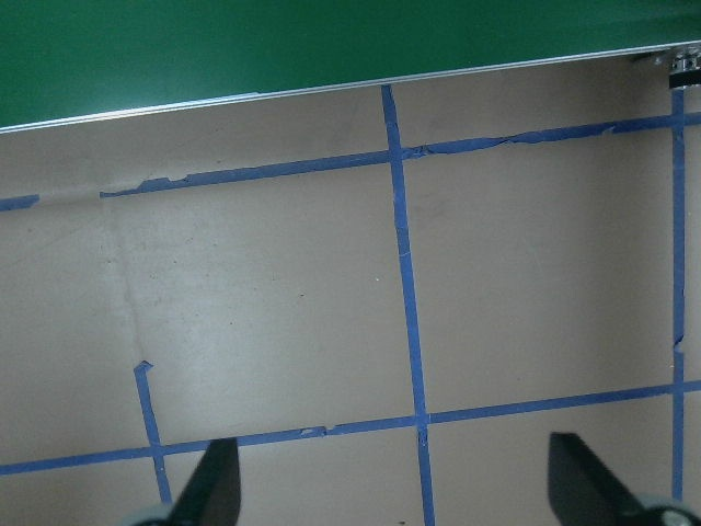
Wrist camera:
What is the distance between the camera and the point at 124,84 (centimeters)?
Roughly 34.5 centimeters from the viewpoint.
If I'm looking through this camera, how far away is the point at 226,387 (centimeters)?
That's 46.1 centimeters.
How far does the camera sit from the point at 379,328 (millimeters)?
Roughly 453 millimeters from the viewpoint.
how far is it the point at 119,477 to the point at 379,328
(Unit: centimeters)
About 28.4 centimeters apart.
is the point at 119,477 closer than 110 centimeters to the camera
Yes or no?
yes
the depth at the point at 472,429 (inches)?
Its depth is about 18.6 inches.
